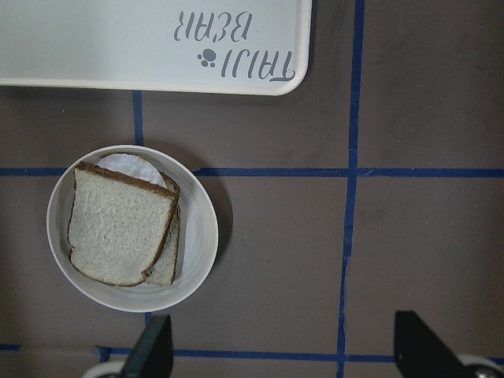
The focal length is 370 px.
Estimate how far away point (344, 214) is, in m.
0.425
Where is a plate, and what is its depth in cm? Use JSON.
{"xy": [198, 220], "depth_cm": 42.9}
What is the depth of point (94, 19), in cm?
39.7
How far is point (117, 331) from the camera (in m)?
0.470
